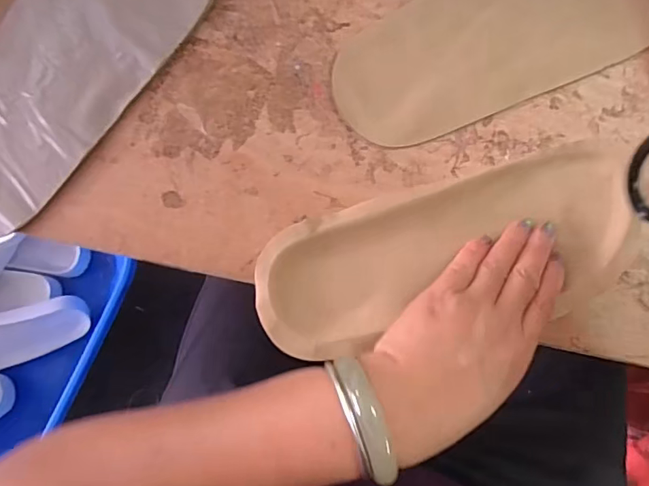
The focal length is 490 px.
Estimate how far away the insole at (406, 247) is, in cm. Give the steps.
Edges: (259, 317), (630, 209)
Real size ≈ 24.7 cm
Size in the image = √((630 - 259)² + (317 - 209)²) = 386 px
Depth = focal length · real size / size in the image = 490 · 24.7 / 386 = 31.4 cm
